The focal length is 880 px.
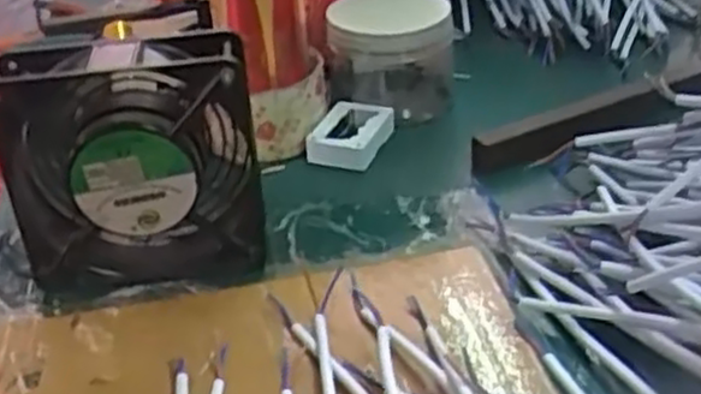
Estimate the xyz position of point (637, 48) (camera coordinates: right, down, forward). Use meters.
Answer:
(0.208, -0.107, 0.637)

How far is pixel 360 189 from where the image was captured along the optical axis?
0.522 m

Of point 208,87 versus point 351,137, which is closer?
point 208,87

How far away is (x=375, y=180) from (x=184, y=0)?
284 mm

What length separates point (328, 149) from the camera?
0.540 metres

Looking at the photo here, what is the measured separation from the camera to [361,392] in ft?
1.241

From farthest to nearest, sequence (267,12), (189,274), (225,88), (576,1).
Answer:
(576,1) > (267,12) > (189,274) > (225,88)

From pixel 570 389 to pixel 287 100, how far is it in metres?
0.255

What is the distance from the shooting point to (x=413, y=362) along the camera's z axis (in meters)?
0.392

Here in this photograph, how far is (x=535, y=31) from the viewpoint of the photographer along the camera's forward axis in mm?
675

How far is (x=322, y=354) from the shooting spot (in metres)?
0.402

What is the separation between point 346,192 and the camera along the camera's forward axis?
1.706 ft

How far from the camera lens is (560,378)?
0.378 meters

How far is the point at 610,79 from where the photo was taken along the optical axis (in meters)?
0.604

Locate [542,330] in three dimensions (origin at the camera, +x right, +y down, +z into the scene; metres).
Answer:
(0.088, 0.061, 0.405)

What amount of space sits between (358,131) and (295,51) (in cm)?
6.8

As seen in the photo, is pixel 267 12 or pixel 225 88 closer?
pixel 225 88

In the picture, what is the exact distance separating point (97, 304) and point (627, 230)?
263mm

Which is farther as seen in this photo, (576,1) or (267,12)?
(576,1)

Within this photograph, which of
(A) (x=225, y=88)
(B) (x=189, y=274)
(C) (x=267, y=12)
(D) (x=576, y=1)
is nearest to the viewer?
(A) (x=225, y=88)

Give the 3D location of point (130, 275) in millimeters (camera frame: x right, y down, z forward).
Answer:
(-116, 41, 464)

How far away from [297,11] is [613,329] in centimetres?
28.5

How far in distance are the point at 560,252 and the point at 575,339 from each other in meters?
0.050
